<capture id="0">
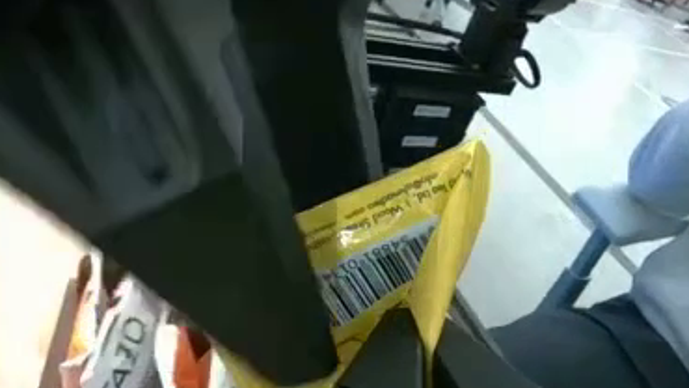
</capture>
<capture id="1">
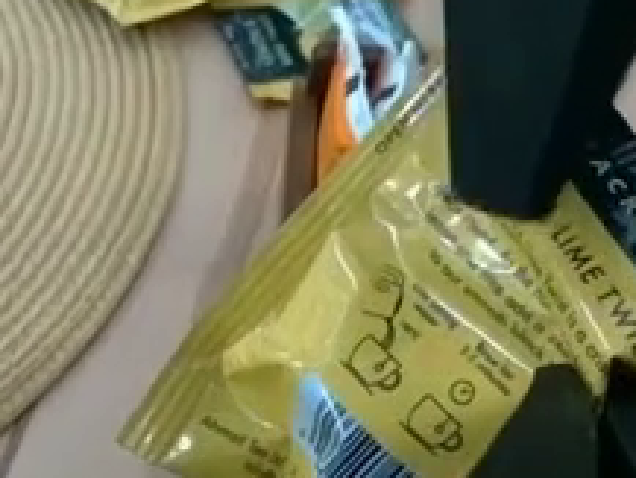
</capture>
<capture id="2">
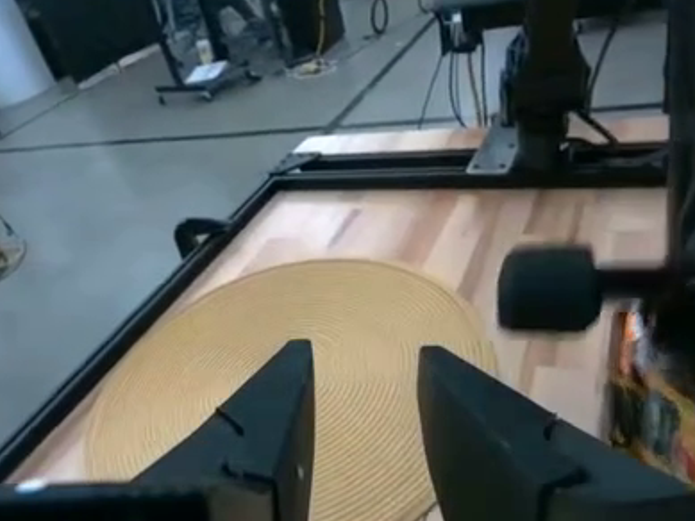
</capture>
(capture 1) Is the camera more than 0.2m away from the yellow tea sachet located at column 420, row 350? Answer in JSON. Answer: {"value": false}
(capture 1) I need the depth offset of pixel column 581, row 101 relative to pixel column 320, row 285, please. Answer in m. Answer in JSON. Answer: {"value_m": -0.030}
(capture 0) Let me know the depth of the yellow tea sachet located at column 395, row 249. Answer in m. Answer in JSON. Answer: {"value_m": 0.105}
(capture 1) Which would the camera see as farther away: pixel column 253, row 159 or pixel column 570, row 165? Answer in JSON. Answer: {"value": "pixel column 253, row 159"}
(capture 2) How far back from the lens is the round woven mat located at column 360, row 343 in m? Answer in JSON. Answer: {"value_m": 0.534}
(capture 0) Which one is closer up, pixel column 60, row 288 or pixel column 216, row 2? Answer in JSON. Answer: {"value": "pixel column 216, row 2"}
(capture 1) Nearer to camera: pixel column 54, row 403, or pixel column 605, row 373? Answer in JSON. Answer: {"value": "pixel column 605, row 373"}
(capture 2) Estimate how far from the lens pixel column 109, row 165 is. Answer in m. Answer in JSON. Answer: {"value_m": 3.782}
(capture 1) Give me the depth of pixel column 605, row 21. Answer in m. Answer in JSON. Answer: {"value_m": 0.085}
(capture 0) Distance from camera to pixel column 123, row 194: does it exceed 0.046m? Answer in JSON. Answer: {"value": true}
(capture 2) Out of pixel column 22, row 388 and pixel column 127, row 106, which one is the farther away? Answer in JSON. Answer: {"value": "pixel column 127, row 106"}
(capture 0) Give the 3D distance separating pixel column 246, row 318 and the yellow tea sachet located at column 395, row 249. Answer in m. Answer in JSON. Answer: {"value_m": 0.030}
